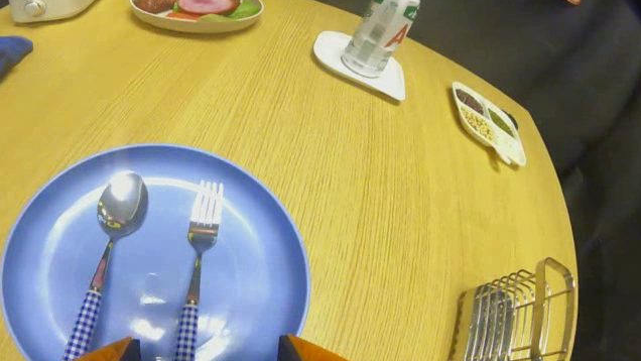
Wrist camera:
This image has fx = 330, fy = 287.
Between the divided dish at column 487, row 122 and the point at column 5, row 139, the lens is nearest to the point at column 5, row 139.
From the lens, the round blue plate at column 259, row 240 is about 22.5 cm away.
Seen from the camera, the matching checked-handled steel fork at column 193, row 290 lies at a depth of 18.1 cm.
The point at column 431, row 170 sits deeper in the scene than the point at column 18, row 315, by 25.8 cm.
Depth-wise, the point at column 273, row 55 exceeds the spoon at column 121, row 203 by 21.7 cm.
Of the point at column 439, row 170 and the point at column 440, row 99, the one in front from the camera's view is the point at column 439, row 170.
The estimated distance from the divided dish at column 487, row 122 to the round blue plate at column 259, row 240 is 47.3 cm.
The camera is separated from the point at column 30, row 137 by 20.9 cm.
